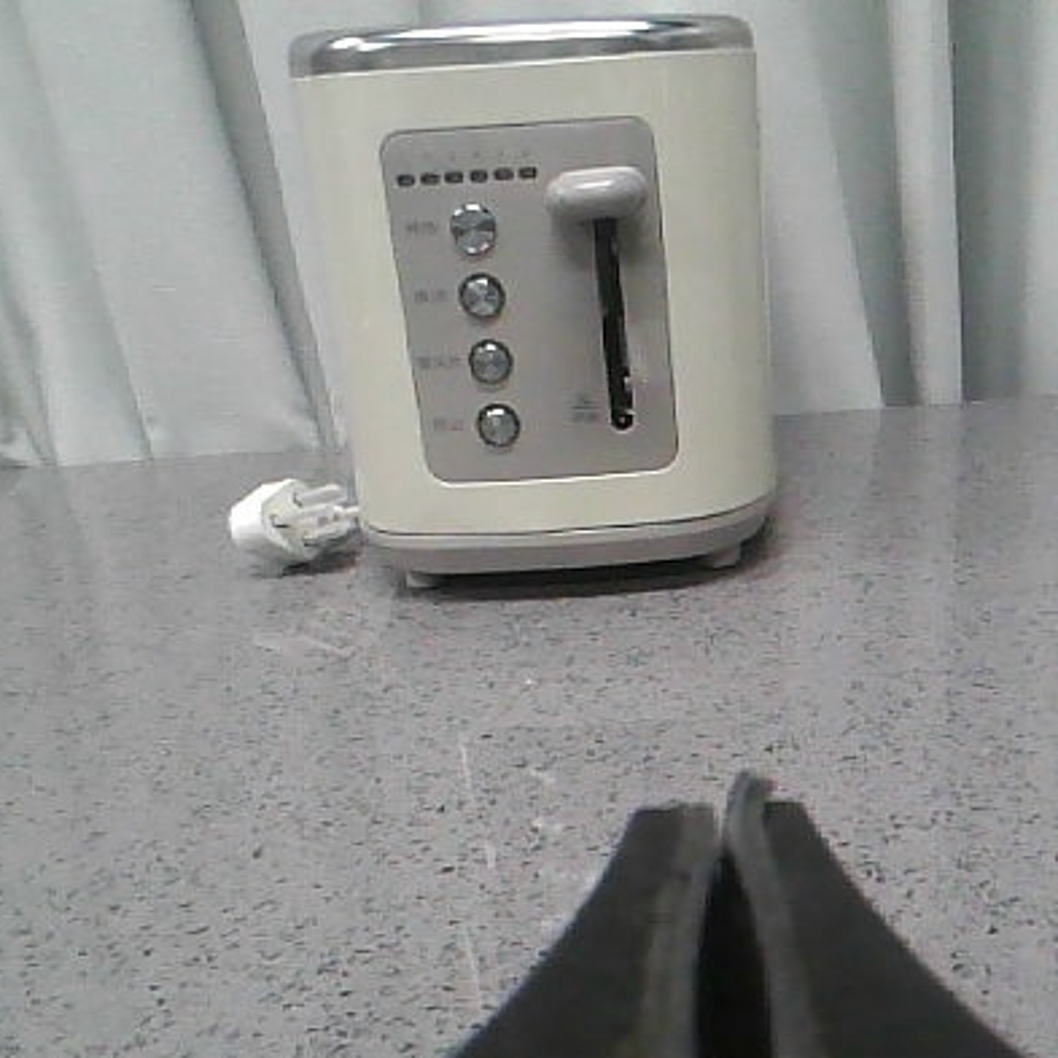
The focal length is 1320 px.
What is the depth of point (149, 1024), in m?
0.254
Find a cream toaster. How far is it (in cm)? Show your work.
Position in the image: (542, 300)
Opposite edges: (331, 308), (764, 285)
Span in pixels = √((764 - 331)² + (308 - 285)²) = 434 px
True span ≈ 13.9 cm
Depth = focal length · true span / span in pixels = 1320 · 13.9 / 434 = 42.3 cm
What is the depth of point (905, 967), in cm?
8.8
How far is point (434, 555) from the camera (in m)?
0.444
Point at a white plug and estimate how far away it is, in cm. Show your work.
Position in the image: (284, 520)
Opposite edges: (293, 480), (293, 561)
Span in pixels = 561 - 480 = 81 px
True span ≈ 3.1 cm
Depth = focal length · true span / span in pixels = 1320 · 3.1 / 81 = 50.5 cm
